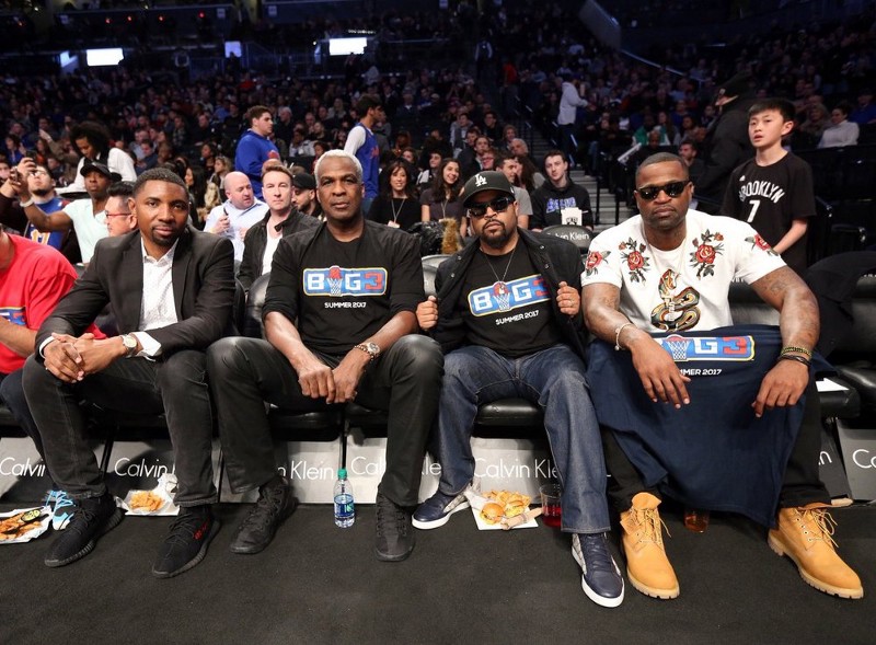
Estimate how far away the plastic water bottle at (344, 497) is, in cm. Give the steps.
Endpoints: (342, 466), (345, 528)
True span ~ 26.4 cm
Span in pixels = sqrt((345 - 342)**2 + (528 - 466)**2) = 62 px
Focal length ~ 610 px
Depth = focal length * true span / span in pixels = 610 * 26.4 / 62 = 259.7 cm
